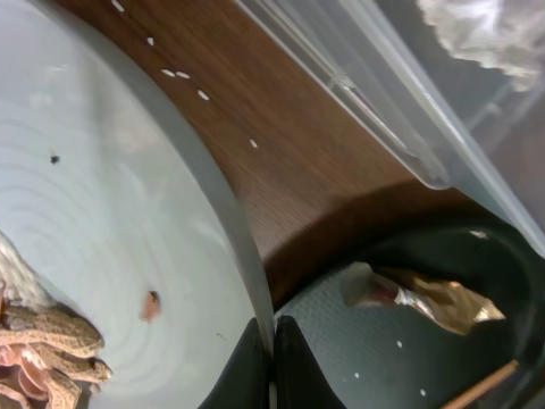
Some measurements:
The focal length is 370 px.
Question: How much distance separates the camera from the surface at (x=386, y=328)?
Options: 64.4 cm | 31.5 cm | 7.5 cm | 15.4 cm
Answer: 31.5 cm

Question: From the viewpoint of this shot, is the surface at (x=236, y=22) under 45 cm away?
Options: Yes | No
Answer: Yes

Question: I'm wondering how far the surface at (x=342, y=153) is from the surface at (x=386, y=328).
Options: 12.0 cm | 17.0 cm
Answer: 17.0 cm

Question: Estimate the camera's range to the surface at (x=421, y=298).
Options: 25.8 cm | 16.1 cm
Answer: 25.8 cm

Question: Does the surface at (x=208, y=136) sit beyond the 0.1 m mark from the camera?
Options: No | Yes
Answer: Yes

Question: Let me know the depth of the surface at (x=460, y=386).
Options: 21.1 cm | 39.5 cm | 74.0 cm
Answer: 39.5 cm

